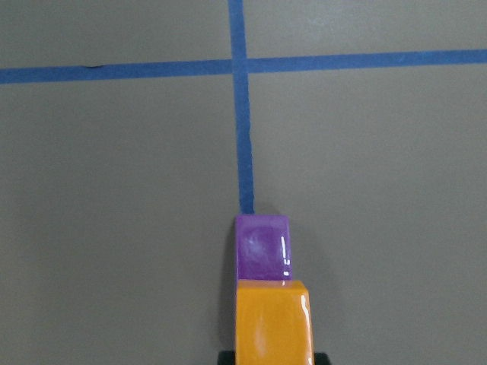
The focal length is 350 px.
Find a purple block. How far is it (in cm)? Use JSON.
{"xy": [261, 246], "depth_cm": 19.2}
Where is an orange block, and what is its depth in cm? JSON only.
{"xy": [273, 323], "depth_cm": 14.8}
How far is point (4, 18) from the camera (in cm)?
22.8
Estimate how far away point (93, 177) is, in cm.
22.4
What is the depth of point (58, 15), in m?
0.23
